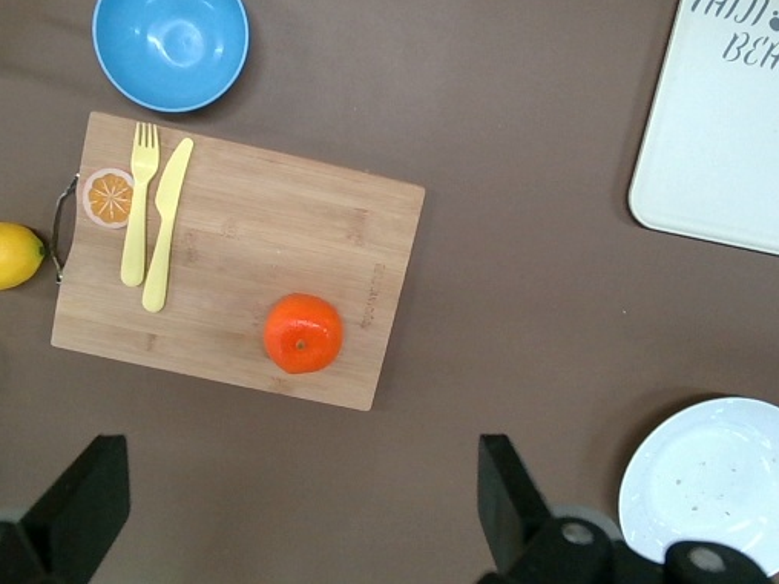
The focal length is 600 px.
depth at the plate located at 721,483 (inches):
25
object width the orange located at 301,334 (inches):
3
